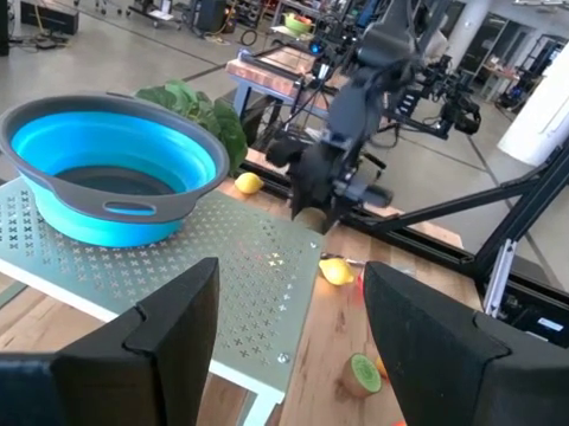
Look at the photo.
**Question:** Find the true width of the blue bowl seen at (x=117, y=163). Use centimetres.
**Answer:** about 16.6 cm

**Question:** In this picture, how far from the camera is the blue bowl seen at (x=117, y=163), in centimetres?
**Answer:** about 43.0 cm

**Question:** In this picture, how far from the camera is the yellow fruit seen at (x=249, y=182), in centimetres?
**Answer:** about 77.9 cm

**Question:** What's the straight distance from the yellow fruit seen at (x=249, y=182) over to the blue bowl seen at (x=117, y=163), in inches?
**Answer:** about 14.8 in

